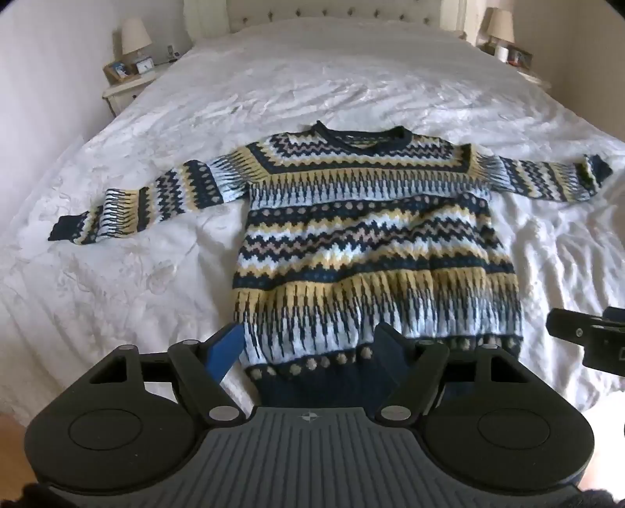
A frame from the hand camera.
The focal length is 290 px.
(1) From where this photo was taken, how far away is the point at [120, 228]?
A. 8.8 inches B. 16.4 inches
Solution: B
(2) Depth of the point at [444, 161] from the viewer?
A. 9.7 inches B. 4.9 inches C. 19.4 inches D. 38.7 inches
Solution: C
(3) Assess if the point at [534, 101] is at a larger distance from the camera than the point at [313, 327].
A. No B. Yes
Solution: B
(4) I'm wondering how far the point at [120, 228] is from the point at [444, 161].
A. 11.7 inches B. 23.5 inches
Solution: B
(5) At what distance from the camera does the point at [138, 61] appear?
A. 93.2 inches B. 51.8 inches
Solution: B
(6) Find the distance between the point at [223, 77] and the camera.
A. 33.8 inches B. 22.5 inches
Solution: A
